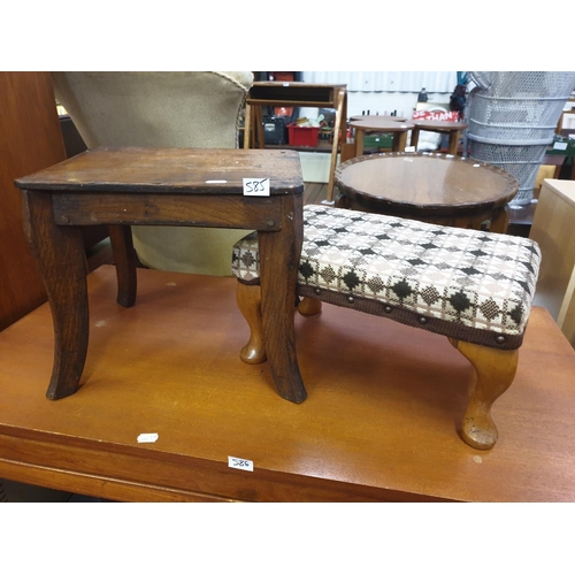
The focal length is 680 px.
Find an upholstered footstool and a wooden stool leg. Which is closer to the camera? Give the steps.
Upholstered footstool: at (414, 289), depth ≈ 81.1 cm
Wooden stool leg: at (61, 290), depth ≈ 89.3 cm
Compare the depths: 81.1 < 89.3
Closer: upholstered footstool
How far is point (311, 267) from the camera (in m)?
0.870
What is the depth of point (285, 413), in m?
0.927
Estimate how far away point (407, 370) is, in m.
1.008
